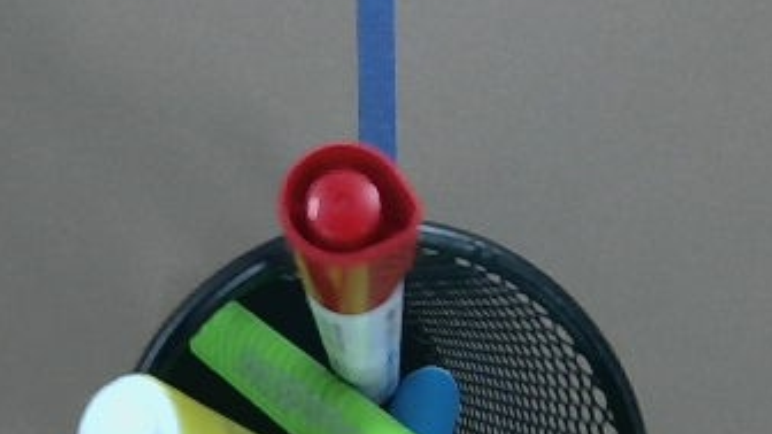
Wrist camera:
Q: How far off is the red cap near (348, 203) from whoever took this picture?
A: The camera is 12.6 cm from the red cap near (348, 203).
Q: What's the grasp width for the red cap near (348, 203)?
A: Somewhere near 1.6 cm.
